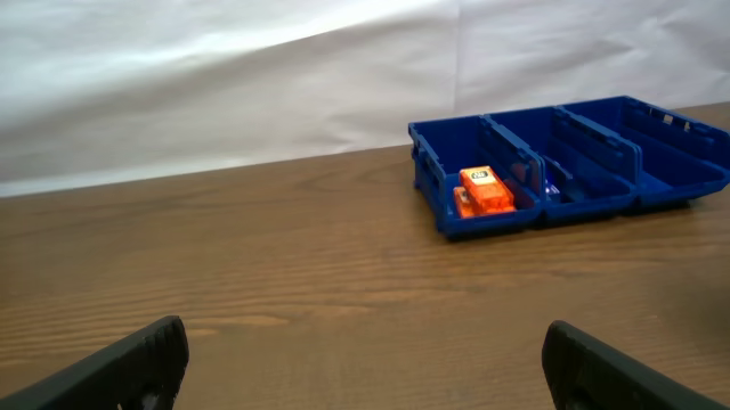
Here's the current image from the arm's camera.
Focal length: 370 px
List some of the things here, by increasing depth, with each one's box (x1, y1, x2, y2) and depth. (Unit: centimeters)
1. orange box: [460, 166, 514, 214], 38.5 cm
2. orange box: [453, 187, 477, 219], 40.7 cm
3. blue plastic bin: [408, 97, 730, 237], 42.1 cm

